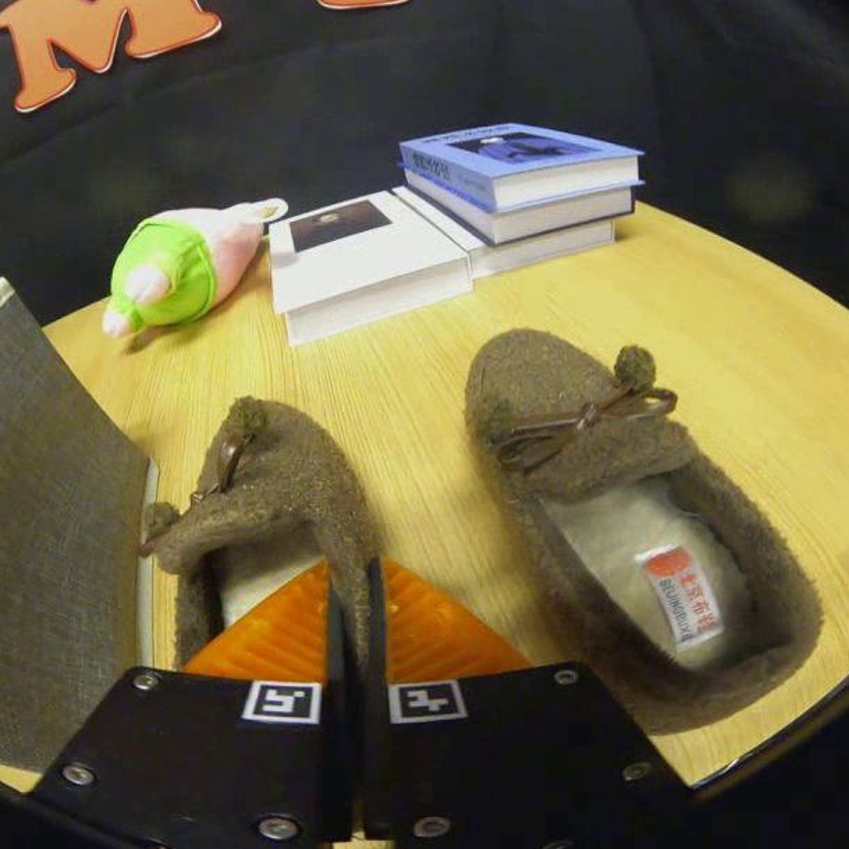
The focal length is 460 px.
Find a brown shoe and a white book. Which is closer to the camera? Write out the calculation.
Brown shoe: at (682, 590), depth ~ 9.7 cm
White book: at (366, 263), depth ~ 37.8 cm
Depths: 9.7 < 37.8
Answer: brown shoe
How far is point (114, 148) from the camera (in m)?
0.55
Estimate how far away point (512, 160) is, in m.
0.33
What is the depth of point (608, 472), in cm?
11.6
